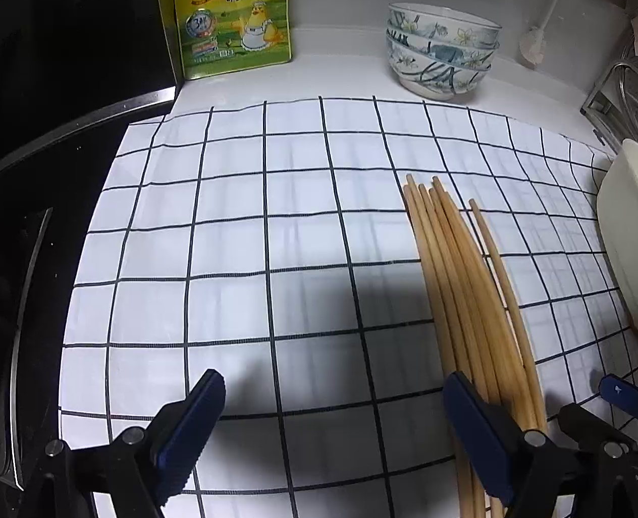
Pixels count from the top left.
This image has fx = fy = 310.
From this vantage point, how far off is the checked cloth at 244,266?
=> 17.5 cm.
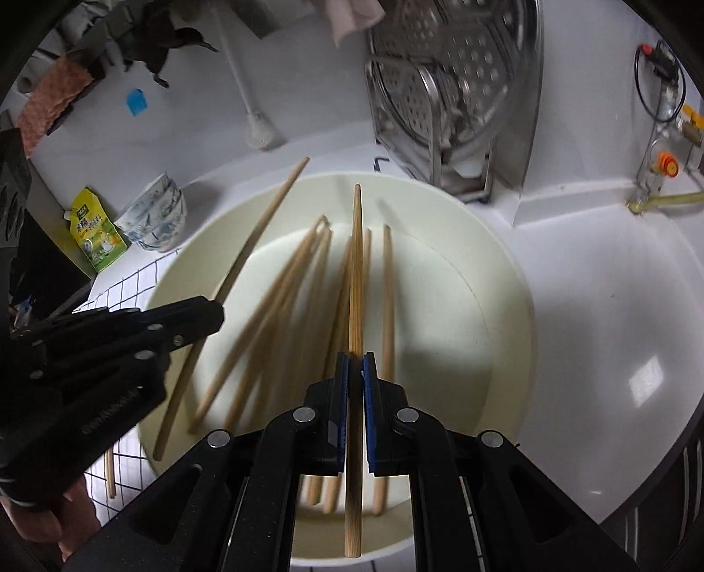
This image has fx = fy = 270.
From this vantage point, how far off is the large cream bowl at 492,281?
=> 17.2 cm.
